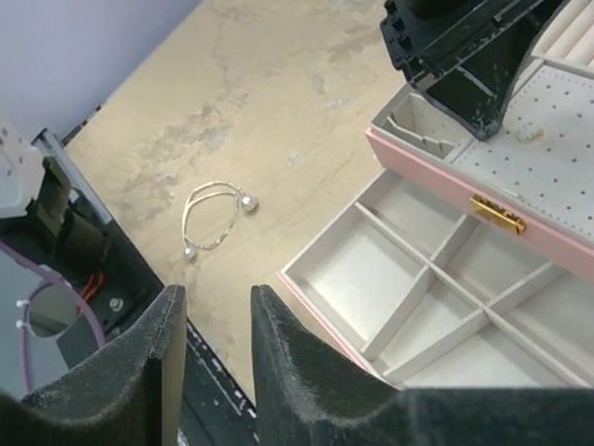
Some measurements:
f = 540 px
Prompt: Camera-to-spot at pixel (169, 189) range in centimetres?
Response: around 59.2 centimetres

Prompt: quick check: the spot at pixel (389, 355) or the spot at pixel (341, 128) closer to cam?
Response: the spot at pixel (389, 355)

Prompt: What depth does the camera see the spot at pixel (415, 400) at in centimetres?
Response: around 3.6 centimetres

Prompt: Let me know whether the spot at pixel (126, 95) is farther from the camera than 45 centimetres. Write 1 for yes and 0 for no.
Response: 1

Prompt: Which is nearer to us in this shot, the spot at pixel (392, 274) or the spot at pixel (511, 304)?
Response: the spot at pixel (511, 304)

